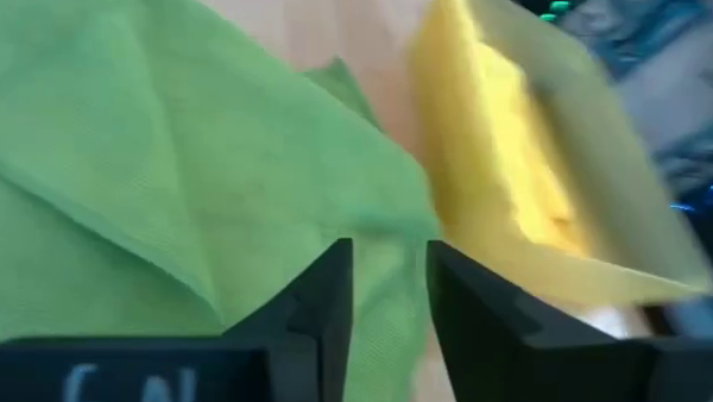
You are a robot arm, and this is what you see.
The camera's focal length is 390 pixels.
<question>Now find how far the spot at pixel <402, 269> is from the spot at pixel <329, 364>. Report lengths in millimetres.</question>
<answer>Approximately 150mm.</answer>
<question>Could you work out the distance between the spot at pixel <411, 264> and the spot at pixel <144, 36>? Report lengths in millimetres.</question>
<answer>Around 198mm.</answer>
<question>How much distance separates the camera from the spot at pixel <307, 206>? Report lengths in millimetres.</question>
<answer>The camera is 211mm from the spot at pixel <307, 206>.</answer>
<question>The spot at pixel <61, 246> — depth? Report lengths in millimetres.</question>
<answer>Estimated at 155mm.</answer>
